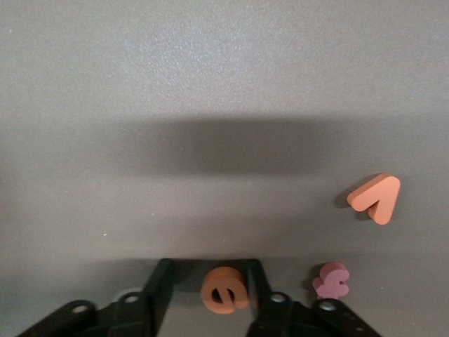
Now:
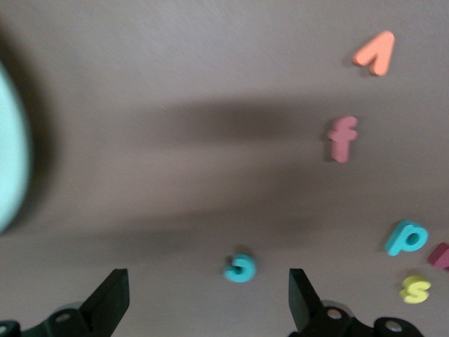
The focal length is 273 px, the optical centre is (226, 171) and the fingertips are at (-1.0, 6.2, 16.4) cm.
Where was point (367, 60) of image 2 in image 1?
[365, 206]
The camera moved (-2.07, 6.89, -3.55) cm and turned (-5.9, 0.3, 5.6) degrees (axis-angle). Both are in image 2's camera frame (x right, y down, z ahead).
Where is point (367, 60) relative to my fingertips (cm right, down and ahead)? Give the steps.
In image 1: (365, 206)
Lens distortion: small
Without the rotation = (365, 206) rotated by (5.9, -0.3, -5.6) degrees = (364, 164)
Shift in y = 164 - 60 = 104 px
Pixels from centre = 164 - 171 = -7 px
Depth = (focal length · move down - pixels from centre · move ahead) / shift = (273 · 6.89 - (-7) · (-3.55)) / 104 = (1880.97 - 24.85) / 104 = 1856.12 / 104 = 17.8 cm
Right of the camera = (x - centre x) · depth / focal length = (367 - 226) · 17.8 / 273 = 9.2 cm
Down from the camera = (y - centre y) · depth / focal length = (60 - 171) · 17.8 / 273 = -7.2 cm
From the fingertips = (right, down, depth) - fingertips = (9.2, -7.2, 17.8) - (-1.0, 6.2, 16.4) = (10.2, -13.4, 1.4) cm
Between the fingers? no
